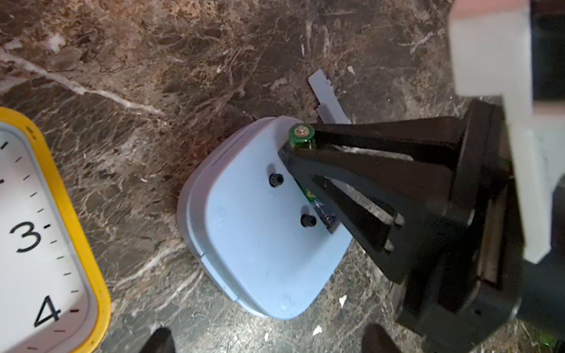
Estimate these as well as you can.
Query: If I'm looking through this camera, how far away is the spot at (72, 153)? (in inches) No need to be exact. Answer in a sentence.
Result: Measured from the camera, the spot at (72, 153) is 7in away.
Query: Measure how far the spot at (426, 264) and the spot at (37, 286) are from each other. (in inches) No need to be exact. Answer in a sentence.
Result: Taking depth into account, the spot at (426, 264) and the spot at (37, 286) are 6in apart.
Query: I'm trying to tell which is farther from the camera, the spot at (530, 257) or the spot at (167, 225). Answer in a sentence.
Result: Comparing the spot at (167, 225) and the spot at (530, 257), the more distant object is the spot at (167, 225).
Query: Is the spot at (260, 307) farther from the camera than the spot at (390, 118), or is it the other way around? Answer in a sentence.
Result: Of the spot at (260, 307) and the spot at (390, 118), the one sitting further away is the spot at (390, 118).
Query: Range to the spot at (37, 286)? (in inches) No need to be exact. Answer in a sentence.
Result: The depth of the spot at (37, 286) is 6in.
